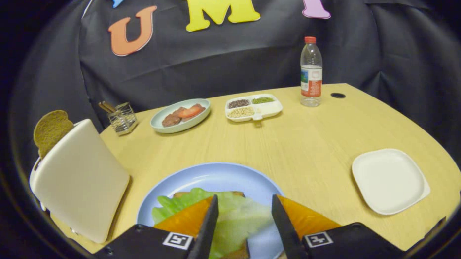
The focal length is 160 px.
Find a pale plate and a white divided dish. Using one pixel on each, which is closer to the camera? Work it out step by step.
Pale plate: pixel (182, 126), depth ≈ 39.3 cm
White divided dish: pixel (267, 109), depth ≈ 43.8 cm
Depths: 39.3 < 43.8
Closer: pale plate
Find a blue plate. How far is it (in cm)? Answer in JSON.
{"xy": [215, 177], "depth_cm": 22.3}
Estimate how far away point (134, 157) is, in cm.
31.3
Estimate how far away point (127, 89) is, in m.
0.630
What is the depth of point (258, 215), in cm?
14.7
